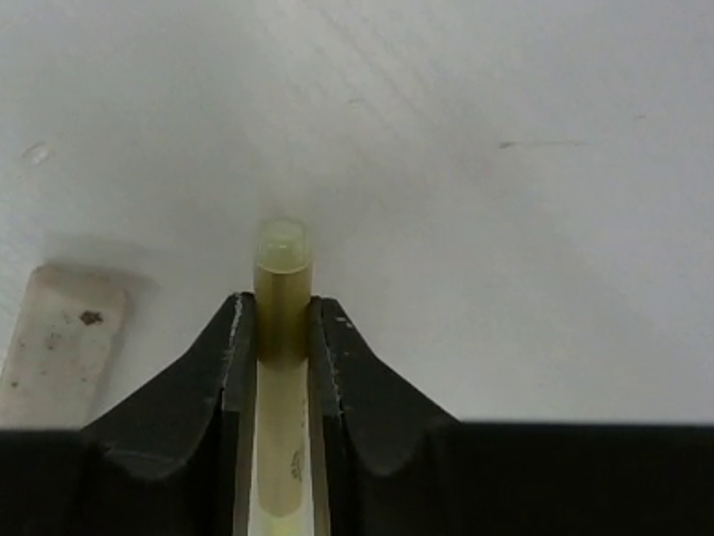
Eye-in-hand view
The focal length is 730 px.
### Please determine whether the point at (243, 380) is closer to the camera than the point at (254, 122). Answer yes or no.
Yes

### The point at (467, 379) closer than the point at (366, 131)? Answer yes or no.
No

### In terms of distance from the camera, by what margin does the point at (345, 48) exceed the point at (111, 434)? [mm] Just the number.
60

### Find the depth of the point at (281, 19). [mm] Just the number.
131

